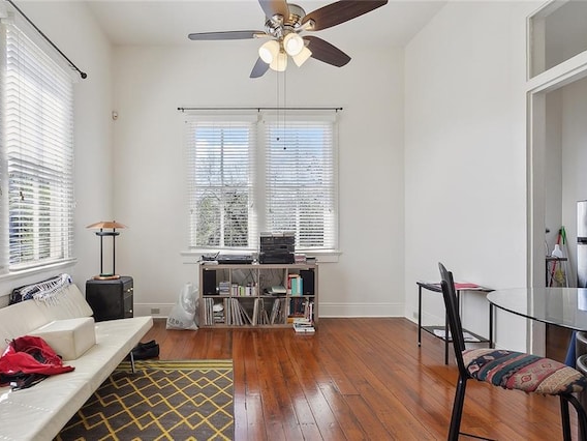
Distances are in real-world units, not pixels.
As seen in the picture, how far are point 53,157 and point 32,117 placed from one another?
0.41 m

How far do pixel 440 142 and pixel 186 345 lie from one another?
3.33m

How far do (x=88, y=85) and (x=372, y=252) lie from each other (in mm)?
3733

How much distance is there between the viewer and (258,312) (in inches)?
169

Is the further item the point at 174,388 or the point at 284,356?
the point at 284,356

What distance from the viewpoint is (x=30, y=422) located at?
160 cm

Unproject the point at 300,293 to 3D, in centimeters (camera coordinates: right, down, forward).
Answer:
(8, 83, 433)

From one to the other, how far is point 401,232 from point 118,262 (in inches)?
141

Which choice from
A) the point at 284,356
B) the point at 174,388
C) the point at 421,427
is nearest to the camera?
the point at 421,427

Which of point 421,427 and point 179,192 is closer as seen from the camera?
point 421,427

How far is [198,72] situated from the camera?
4.77 m

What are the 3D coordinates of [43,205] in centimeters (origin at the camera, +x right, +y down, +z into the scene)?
(-203, -12, 316)

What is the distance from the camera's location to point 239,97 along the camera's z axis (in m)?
4.77

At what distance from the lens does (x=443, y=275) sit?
193 cm

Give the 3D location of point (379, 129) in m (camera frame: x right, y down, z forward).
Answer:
(1.12, -1.17, 4.83)

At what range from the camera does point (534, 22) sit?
9.07 feet

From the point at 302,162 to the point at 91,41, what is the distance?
8.66 ft

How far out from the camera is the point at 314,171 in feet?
15.8

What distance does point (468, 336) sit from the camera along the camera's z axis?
3.26 m

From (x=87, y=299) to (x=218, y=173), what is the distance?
81.0 inches

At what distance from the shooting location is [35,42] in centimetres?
300

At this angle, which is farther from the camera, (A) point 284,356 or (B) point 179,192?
(B) point 179,192

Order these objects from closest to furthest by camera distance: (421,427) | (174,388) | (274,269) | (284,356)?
(421,427)
(174,388)
(284,356)
(274,269)
